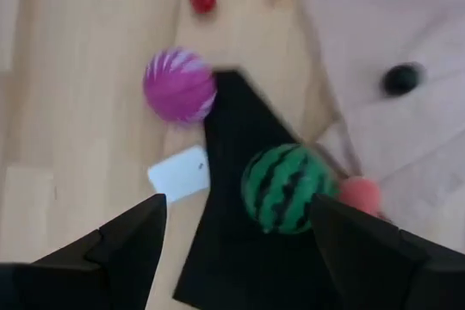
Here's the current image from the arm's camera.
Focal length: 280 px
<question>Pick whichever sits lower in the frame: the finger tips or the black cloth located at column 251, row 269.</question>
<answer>the black cloth located at column 251, row 269</answer>
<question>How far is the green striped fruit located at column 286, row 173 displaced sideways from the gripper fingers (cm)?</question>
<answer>3.3 cm right</answer>
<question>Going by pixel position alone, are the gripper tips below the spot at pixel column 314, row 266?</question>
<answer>no</answer>
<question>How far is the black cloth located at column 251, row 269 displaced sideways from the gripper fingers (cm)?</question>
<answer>1.8 cm right</answer>
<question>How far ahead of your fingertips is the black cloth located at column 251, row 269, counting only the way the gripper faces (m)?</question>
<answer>approximately 0.088 m</answer>
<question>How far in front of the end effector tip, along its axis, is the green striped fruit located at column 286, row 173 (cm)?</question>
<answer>approximately 6.6 cm</answer>
